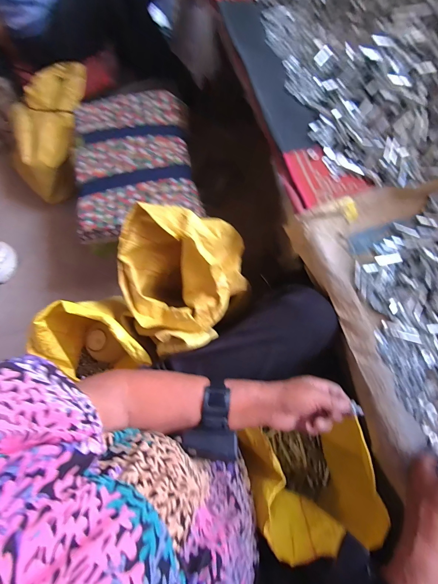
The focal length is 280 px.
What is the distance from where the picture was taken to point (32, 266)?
1074 mm

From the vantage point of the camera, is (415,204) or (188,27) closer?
(415,204)

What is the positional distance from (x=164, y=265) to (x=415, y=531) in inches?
23.19

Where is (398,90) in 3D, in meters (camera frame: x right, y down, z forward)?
(0.331, -0.371, 0.518)

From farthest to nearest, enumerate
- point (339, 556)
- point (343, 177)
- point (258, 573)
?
point (343, 177) → point (258, 573) → point (339, 556)

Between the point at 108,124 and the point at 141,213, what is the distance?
0.42 meters

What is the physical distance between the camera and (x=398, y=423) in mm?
421

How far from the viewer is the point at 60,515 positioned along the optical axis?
0.18m

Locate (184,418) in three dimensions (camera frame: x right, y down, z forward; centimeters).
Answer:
(-4.6, 16.7, 37.1)

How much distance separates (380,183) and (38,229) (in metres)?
1.18

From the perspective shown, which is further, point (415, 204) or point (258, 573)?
point (415, 204)

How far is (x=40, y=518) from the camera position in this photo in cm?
16.3

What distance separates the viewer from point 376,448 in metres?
0.44

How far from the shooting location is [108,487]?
0.23m

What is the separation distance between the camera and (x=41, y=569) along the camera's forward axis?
15.4 centimetres

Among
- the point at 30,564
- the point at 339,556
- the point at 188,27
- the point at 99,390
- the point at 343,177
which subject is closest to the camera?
the point at 30,564

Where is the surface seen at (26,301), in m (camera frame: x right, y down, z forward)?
(-0.748, 0.035, 1.094)

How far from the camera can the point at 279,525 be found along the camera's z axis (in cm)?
45.4

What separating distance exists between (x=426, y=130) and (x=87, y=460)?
0.70 m

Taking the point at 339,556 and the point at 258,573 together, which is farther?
the point at 258,573

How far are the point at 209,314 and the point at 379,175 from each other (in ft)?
1.36

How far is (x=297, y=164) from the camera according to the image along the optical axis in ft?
1.77

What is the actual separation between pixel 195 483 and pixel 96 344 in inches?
23.63
